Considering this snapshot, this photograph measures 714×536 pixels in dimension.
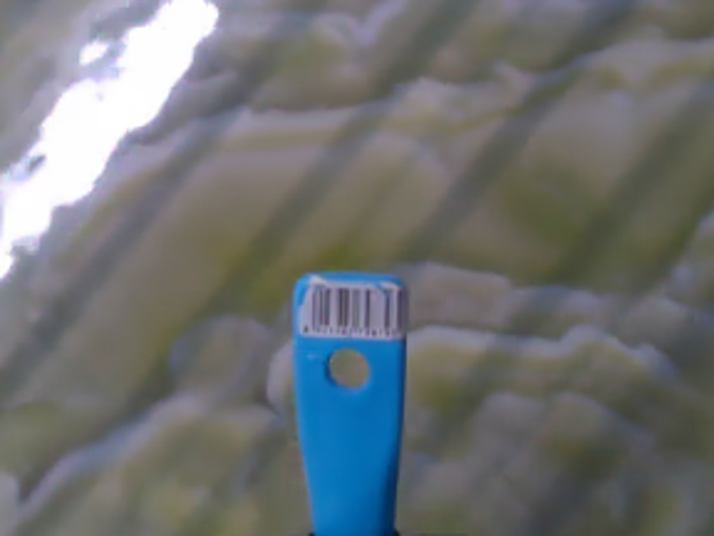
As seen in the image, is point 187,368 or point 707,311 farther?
point 187,368

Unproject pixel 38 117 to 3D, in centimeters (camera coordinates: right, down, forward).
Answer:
(-10.6, -5.0, 37.3)

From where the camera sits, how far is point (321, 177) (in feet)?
1.162

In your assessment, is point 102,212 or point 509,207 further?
point 102,212

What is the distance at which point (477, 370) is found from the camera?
340mm

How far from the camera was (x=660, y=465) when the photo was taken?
327mm

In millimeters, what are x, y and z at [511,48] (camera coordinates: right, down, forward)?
(48, -68, 347)

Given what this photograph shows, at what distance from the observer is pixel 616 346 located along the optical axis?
0.333 m

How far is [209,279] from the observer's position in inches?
14.08

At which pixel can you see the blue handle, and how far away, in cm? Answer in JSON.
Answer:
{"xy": [348, 418], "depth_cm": 15.7}

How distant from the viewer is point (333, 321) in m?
0.158

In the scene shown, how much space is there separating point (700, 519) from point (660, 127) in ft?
0.380

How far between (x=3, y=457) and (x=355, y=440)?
238 mm

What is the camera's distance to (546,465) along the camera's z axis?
1.093 ft

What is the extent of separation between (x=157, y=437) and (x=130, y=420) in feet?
0.035

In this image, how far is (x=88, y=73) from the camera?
372mm

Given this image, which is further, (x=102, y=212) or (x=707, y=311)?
(x=102, y=212)

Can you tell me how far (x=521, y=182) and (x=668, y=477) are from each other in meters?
0.097
